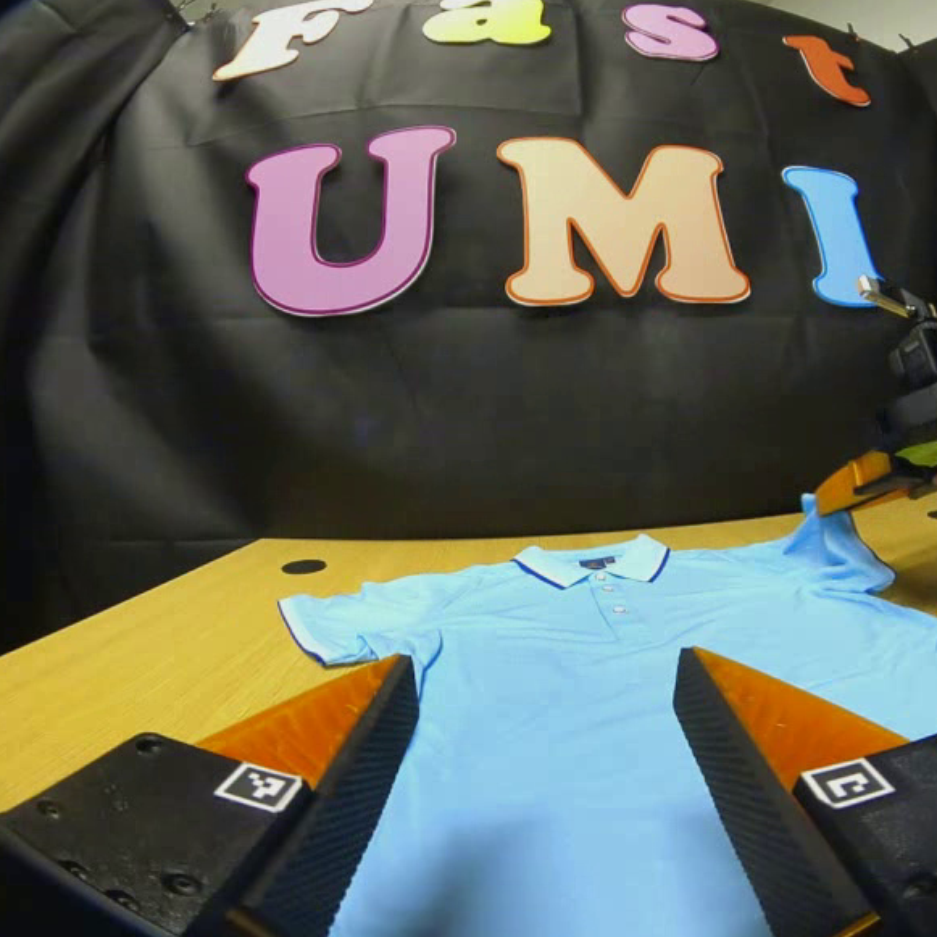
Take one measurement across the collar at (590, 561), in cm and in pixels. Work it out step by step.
True size ~ 14.2 cm
Opposite edges: (522, 567), (667, 556)
Size in the image = sqrt((667 - 522)**2 + (567 - 556)**2) = 145 px
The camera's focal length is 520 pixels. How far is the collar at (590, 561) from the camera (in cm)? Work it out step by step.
Distance from the camera = focal length * true size / size in the image = 520 * 14.2 / 145 = 50.9 cm
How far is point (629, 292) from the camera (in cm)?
63.9
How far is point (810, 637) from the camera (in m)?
0.277
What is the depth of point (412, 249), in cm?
61.4
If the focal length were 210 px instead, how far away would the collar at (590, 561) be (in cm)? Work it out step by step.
Distance from the camera = focal length * true size / size in the image = 210 * 14.2 / 145 = 20.6 cm
